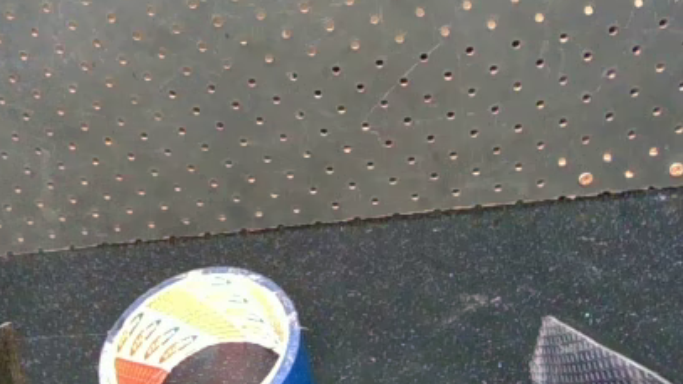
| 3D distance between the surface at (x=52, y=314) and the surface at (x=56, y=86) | 14 cm. |
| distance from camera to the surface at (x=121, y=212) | 37 cm. |
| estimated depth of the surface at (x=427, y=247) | 34 cm. |
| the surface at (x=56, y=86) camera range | 33 cm. |
